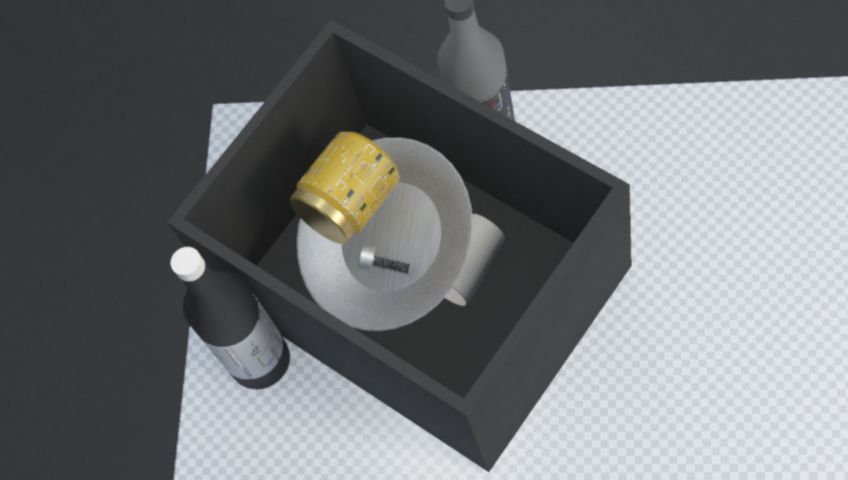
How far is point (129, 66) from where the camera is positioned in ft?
9.04

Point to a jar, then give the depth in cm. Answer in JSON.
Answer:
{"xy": [344, 187], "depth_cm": 153.8}

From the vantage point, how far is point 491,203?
172.9 cm

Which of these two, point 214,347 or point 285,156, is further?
point 285,156

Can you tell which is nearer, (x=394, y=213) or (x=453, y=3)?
(x=453, y=3)

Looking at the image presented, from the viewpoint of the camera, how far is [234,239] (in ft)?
5.43

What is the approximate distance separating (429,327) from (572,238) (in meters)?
0.20

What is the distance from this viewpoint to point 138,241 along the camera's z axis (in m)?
2.59

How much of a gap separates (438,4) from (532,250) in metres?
1.12

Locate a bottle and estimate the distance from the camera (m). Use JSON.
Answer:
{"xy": [231, 322], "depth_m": 1.502}

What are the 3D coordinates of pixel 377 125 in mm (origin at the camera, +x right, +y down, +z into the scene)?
(-59, -144, 1778)

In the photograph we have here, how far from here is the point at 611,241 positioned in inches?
60.26

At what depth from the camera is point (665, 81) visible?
2.57 meters

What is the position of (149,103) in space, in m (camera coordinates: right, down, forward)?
(-0.528, -0.263, 2.713)

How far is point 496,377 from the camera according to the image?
1.42 metres

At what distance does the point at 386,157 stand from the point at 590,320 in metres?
0.31

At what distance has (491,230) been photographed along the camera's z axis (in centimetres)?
165.1

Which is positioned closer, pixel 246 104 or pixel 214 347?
pixel 214 347

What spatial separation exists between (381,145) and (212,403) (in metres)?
0.37
